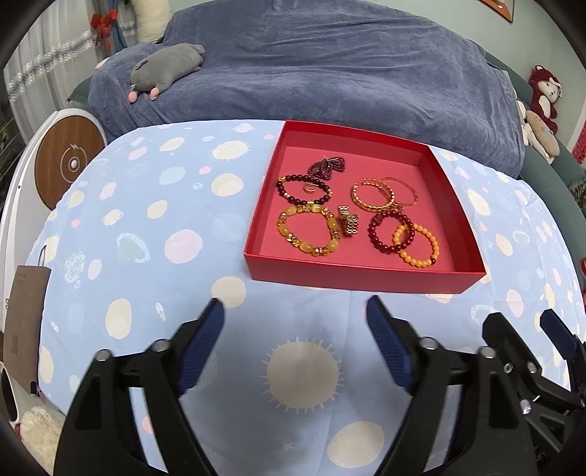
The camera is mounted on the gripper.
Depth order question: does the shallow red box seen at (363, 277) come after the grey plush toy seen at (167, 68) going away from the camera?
no
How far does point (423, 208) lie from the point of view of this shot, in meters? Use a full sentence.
Point (423, 208) is at a depth of 0.28 m.
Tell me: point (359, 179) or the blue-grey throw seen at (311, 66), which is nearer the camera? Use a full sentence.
Of point (359, 179) and the blue-grey throw seen at (311, 66), the lower depth value goes to point (359, 179).
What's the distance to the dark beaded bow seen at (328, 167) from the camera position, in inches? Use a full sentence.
Along the camera's viewing axis, the dark beaded bow seen at (328, 167) is 12 in out.
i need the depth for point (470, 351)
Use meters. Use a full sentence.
Point (470, 351) appears at a camera distance of 0.16 m.
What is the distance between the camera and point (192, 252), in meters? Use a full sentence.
Along the camera's viewing axis, point (192, 252) is 0.23 m out.
